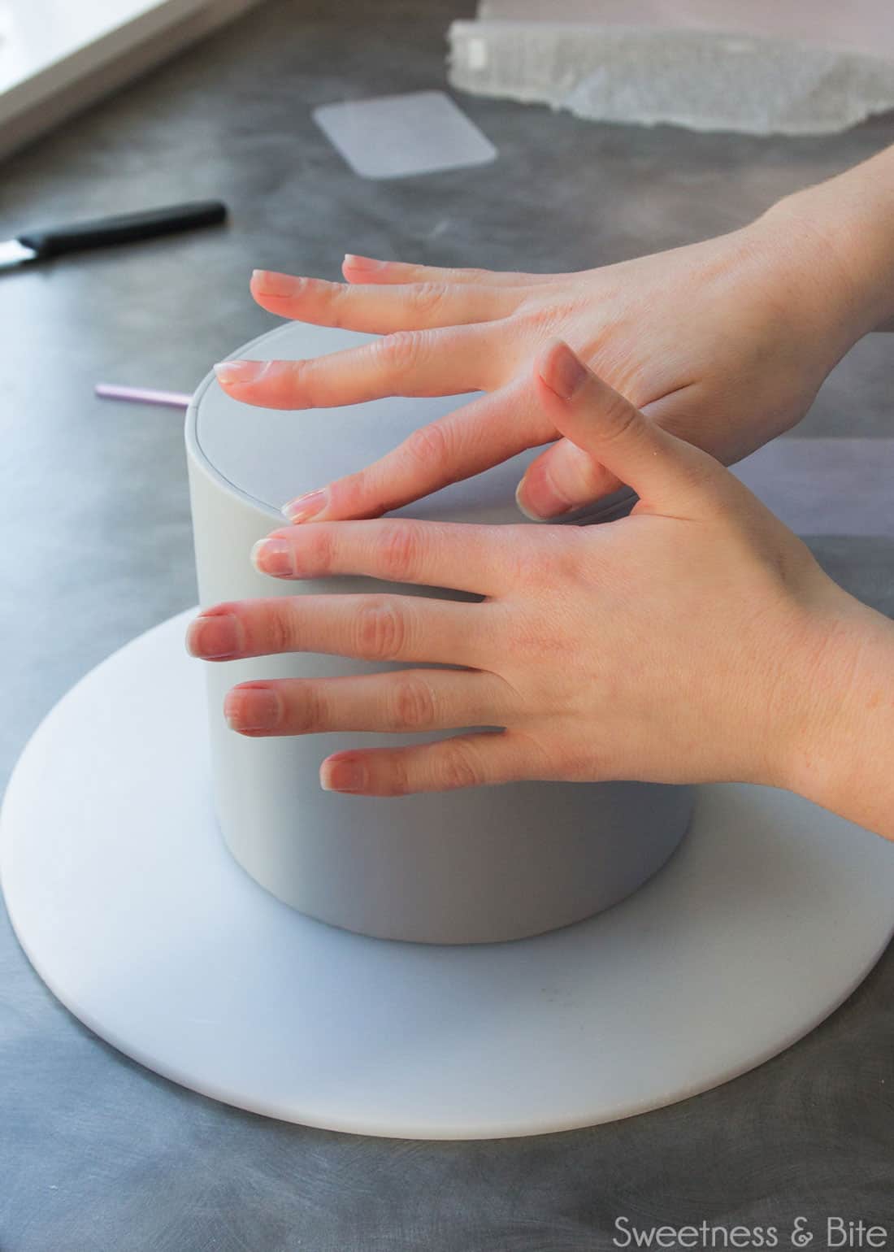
Query: To pick up the round cake, how wide is it across? Give it in centimetres.
Result: 11.8 centimeters
Query: Guess how far the black knife handle is from the lens. Give it in centimetres.
Result: 85.4 centimeters
Query: Camera distance of the round cake? Give it in centimetres.
Result: 48.0 centimeters
